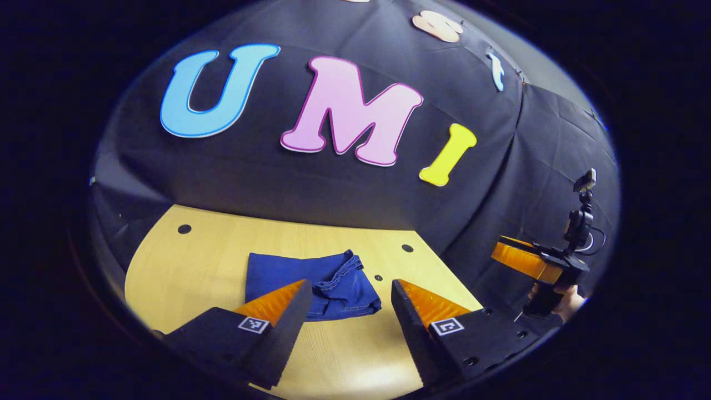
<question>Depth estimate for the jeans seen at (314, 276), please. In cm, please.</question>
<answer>42 cm.</answer>
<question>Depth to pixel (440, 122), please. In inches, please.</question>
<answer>18 in.</answer>
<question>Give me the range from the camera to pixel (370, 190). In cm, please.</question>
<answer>57 cm.</answer>
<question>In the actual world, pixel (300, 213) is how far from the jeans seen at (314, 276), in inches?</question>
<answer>10 in.</answer>
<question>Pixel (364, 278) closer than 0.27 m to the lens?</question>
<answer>No.</answer>
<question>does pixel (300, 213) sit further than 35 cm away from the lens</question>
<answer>Yes.</answer>
